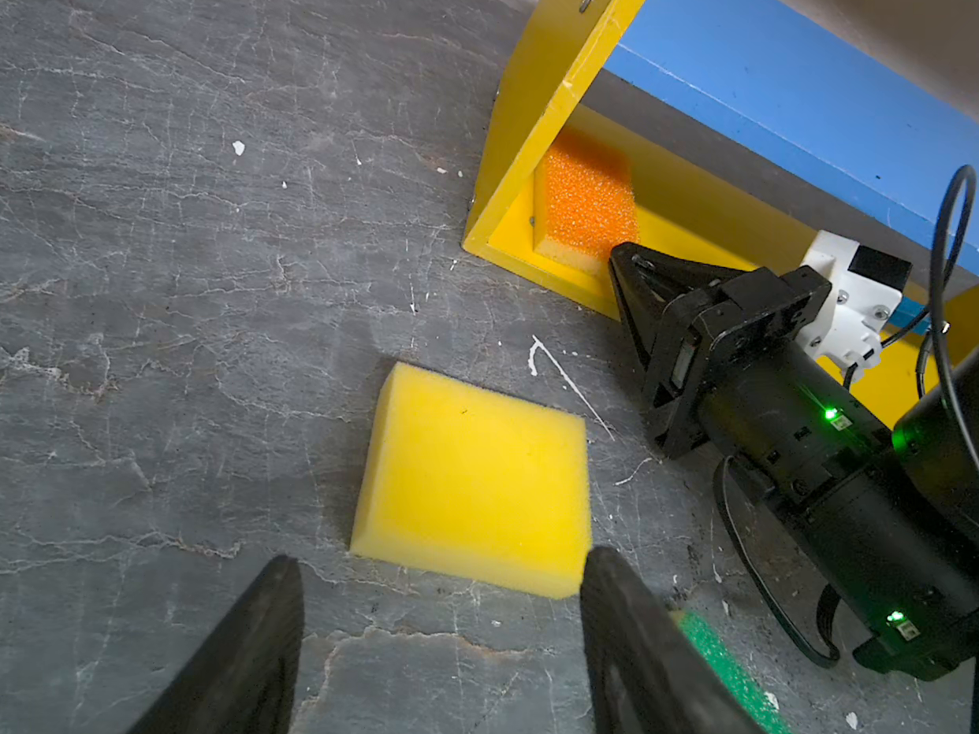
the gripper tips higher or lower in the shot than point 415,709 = Higher.
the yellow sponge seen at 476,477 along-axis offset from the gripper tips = 10 centimetres.
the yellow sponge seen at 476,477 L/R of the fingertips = Right.
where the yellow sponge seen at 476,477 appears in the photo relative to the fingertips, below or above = Above.
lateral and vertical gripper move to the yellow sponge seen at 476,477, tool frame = 2 centimetres right / 8 centimetres down.
